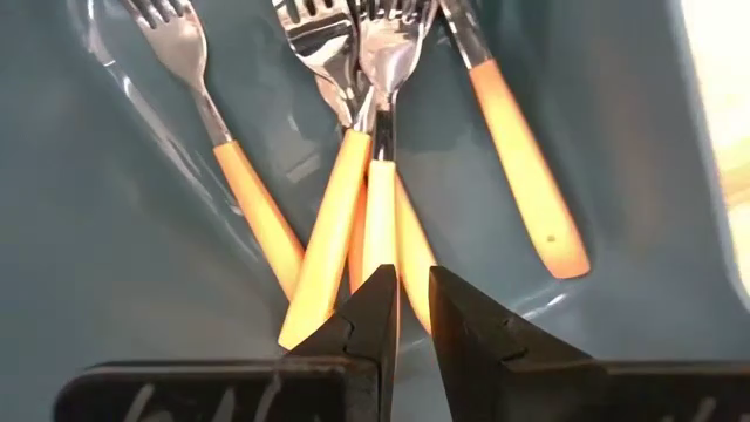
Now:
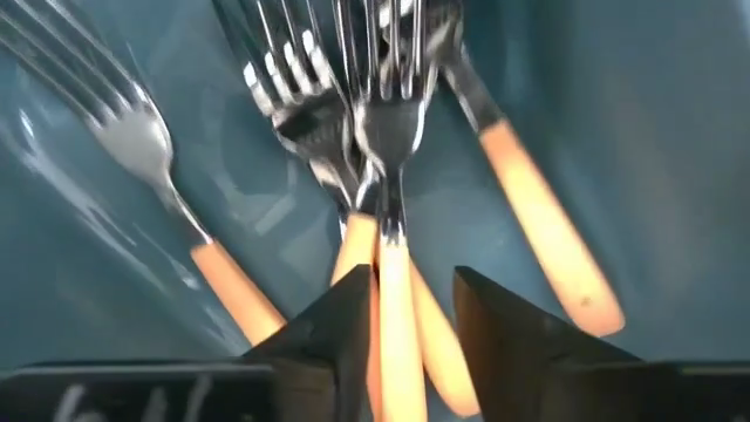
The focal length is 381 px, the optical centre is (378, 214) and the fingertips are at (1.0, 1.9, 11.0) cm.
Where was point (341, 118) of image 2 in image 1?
[349, 44]
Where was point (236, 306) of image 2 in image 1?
[246, 202]
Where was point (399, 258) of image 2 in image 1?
[385, 172]
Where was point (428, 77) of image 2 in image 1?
[428, 8]
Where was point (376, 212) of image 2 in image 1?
[371, 132]
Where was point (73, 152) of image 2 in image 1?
[125, 45]
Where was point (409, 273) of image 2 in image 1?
[393, 188]
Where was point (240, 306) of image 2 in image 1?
[249, 202]
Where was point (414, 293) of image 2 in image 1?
[395, 208]
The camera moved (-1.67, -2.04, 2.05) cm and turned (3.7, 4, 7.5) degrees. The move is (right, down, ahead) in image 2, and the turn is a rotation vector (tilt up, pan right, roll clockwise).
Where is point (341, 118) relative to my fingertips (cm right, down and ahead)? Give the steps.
Same point in image 1: (349, 44)
Lens distortion: small
Without the rotation = (349, 44) rotated by (-3.7, -4, -7.5) degrees = (303, 78)
Parallax in y = 78 - 118 = -40 px
Pixels from centre = 78 - 214 = -136 px
Depth = (focal length · move down - pixels from centre · move ahead) / parallax = (381 · (-2.04) - (-136) · 2.05) / (-40) = (-777.24 - (-278.8)) / (-40) = -498.44 / (-40) = 12.5 cm
Right of the camera = (x - centre x) · depth / focal length = (341 - 378) · 12.5 / 381 = -1.2 cm
Down from the camera = (y - centre y) · depth / focal length = (118 - 214) · 12.5 / 381 = -3.1 cm
Offset = (right, down, depth) - fingertips = (-1.2, -3.1, 12.5) - (1.0, 1.9, 11.0) = (-2.2, -5.0, 1.5) cm
Between the fingers? no
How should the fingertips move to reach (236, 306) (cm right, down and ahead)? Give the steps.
Same point in image 1: (246, 202)
Lens distortion: small
Without the rotation = (246, 202) rotated by (-3.7, -4, -7.5) degrees = (216, 246)
Parallax in y = 246 - 306 = -60 px
Pixels from centre = 246 - 214 = 32 px
Depth = (focal length · move down - pixels from centre · move ahead) / parallax = (381 · (-2.04) - 32 · 2.05) / (-60) = (-777.24 - 65.6) / (-60) = -842.84 / (-60) = 14.0 cm
Right of the camera = (x - centre x) · depth / focal length = (236 - 378) · 14.0 / 381 = -5.2 cm
Down from the camera = (y - centre y) · depth / focal length = (306 - 214) · 14.0 / 381 = 3.4 cm
Offset = (right, down, depth) - fingertips = (-5.2, 3.4, 14.0) - (1.0, 1.9, 11.0) = (-6.2, 1.5, 3.0) cm
Between the fingers? no
